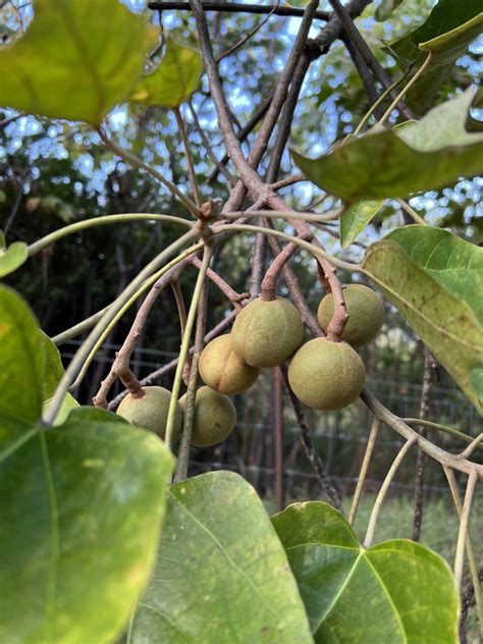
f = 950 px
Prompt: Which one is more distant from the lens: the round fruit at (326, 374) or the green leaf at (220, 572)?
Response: the round fruit

